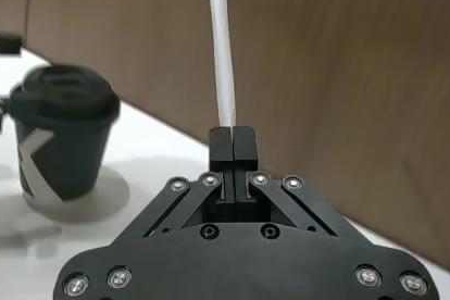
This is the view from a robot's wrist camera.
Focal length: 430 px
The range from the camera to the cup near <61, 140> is 33.8 cm.
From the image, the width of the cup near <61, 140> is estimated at 7.7 cm.
